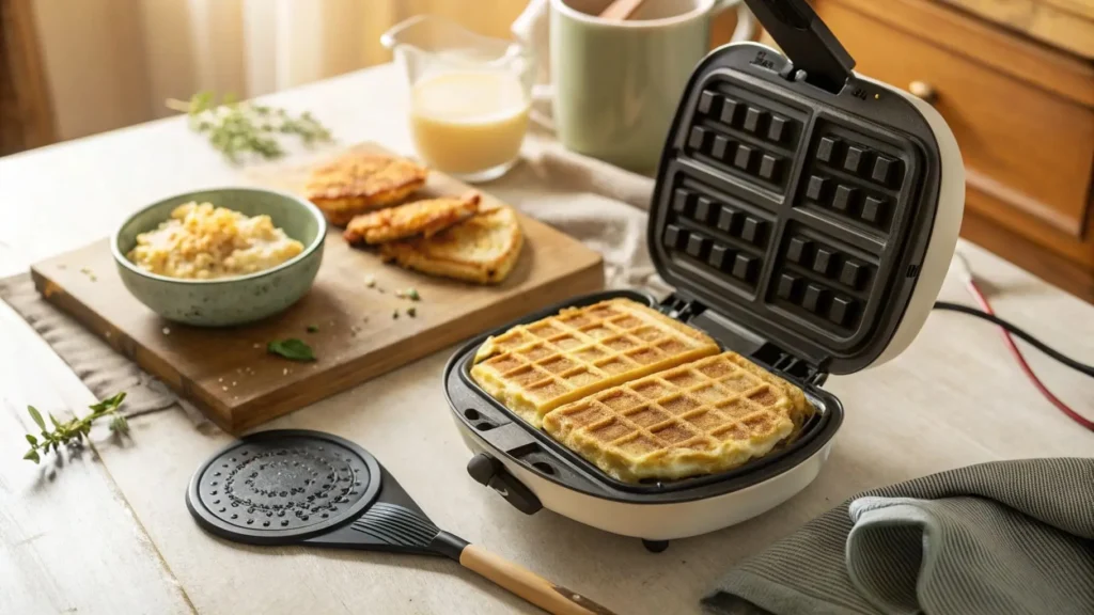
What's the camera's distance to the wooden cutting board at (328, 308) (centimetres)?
95.8

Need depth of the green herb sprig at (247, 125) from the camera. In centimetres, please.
116.2

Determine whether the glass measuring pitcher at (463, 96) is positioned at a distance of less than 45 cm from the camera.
no

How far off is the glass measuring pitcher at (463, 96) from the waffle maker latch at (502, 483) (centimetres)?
39.3

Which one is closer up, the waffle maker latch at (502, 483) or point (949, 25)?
waffle maker latch at (502, 483)

